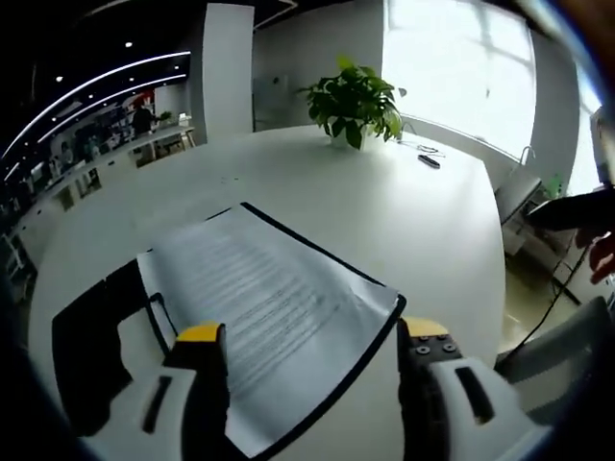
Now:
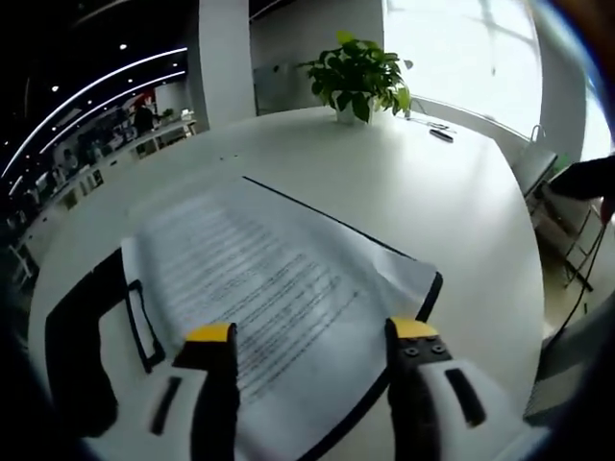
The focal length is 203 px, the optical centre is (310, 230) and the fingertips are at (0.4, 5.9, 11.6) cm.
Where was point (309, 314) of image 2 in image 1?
[300, 323]
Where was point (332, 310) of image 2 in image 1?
[318, 321]
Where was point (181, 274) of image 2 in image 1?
[198, 289]
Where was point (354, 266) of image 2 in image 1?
[335, 289]
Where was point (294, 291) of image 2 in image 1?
[290, 306]
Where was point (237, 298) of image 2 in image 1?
[244, 310]
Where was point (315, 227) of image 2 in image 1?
[306, 257]
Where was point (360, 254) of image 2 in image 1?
[341, 280]
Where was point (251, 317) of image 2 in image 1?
[255, 324]
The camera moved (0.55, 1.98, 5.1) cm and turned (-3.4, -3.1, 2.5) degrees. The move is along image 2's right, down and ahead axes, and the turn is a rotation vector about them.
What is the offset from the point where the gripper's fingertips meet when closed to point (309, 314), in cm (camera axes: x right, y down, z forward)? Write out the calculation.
In image 1: (300, 323)
Lens distortion: small
Without the rotation = (300, 323) rotated by (3.4, 3.1, -2.5) degrees = (315, 309)
Disparity in x = 315 - 309 = 6 px, too small to triangulate
Estimated depth ~ 12.7 cm
Right of the camera ~ -0.1 cm
Down from the camera ~ 5.6 cm
From the fingertips = (right, down, depth) - fingertips = (-0.1, 5.6, 12.7) - (0.4, 5.9, 11.6) = (-0.5, -0.3, 1.1) cm
Between the fingers? maybe
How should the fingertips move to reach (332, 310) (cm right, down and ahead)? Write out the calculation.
In image 1: (318, 321)
Lens distortion: small
Without the rotation = (318, 321) rotated by (3.4, 3.1, -2.5) degrees = (332, 307)
Disparity in y = 307 - 310 = -3 px, too small to triangulate
Estimated depth ~ 12.8 cm
Right of the camera ~ 1.5 cm
Down from the camera ~ 5.4 cm
From the fingertips = (right, down, depth) - fingertips = (1.5, 5.4, 12.8) - (0.4, 5.9, 11.6) = (1.1, -0.5, 1.2) cm
Between the fingers? maybe
